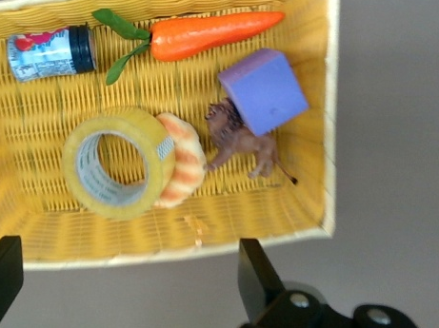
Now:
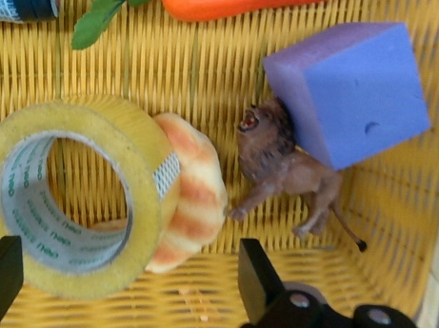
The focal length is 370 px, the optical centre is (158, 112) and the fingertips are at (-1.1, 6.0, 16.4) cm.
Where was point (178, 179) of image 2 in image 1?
[173, 150]
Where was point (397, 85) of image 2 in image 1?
[284, 86]
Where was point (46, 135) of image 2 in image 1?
[98, 133]
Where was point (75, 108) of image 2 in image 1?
[112, 118]
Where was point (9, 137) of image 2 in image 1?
[79, 136]
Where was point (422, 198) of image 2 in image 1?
[316, 147]
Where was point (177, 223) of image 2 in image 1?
[176, 176]
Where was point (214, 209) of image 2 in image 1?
[197, 166]
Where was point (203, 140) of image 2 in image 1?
[186, 126]
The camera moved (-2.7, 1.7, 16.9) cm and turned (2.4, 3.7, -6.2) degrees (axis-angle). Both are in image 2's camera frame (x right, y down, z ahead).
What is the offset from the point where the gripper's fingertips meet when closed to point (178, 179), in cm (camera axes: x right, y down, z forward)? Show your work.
Match in image 1: (173, 150)
Lens distortion: small
Corrected for the turn = (173, 150) rotated by (-2.4, -3.7, 6.2) degrees = (144, 166)
Disparity in x = 144 - 178 = -34 px
Pixels from centre = 144 - 158 = -14 px
Depth = (focal length * move right - pixels from centre * move ahead) / disparity = (370 * (-2.7) - (-14) * 16.9) / (-34) = (-999 - (-236.6)) / (-34) = -762.4 / (-34) = 22.4 cm
Right of the camera = (x - centre x) * depth / focal length = (178 - 158) * 22.4 / 370 = 1.2 cm
Down from the camera = (y - centre y) * depth / focal length = (179 - 112) * 22.4 / 370 = 4.1 cm
Offset = (right, down, depth) - fingertips = (1.2, 4.1, 22.4) - (-1.1, 6.0, 16.4) = (2.3, -1.9, 6.0) cm
Between the fingers? no
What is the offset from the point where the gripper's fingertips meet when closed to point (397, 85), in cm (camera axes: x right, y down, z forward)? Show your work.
Match in image 1: (284, 86)
Lens distortion: small
Corrected for the turn = (284, 86) rotated by (-2.4, -3.7, 6.2) degrees = (259, 114)
Disparity in x = 259 - 397 = -138 px
Pixels from centre = 259 - 158 = 101 px
Depth = (focal length * move right - pixels from centre * move ahead) / disparity = (370 * (-2.7) - 101 * 16.9) / (-138) = (-999 - 1706.9) / (-138) = -2705.9 / (-138) = 19.6 cm
Right of the camera: about 12.8 cm
Down from the camera: about -1.5 cm
Offset = (right, down, depth) - fingertips = (12.8, -1.5, 19.6) - (-1.1, 6.0, 16.4) = (13.9, -7.5, 3.2) cm
Between the fingers? no
